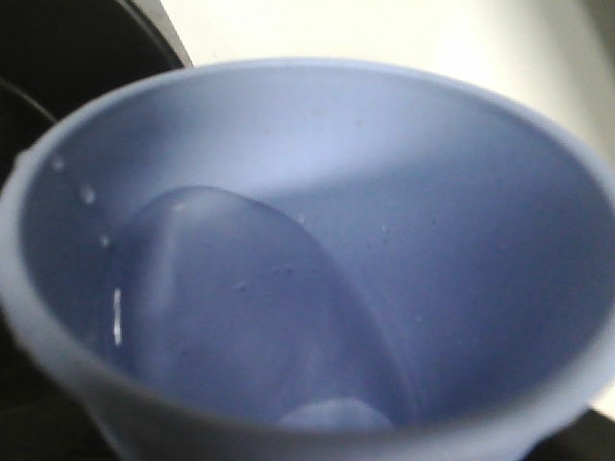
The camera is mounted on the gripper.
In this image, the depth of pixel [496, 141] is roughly 8.8 cm.
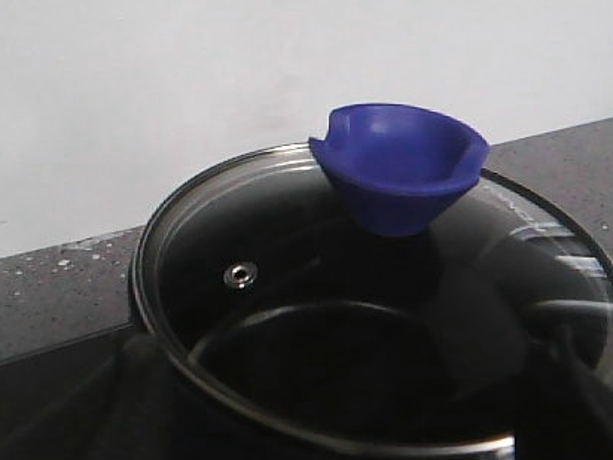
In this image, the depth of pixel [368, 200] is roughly 22.4 cm.
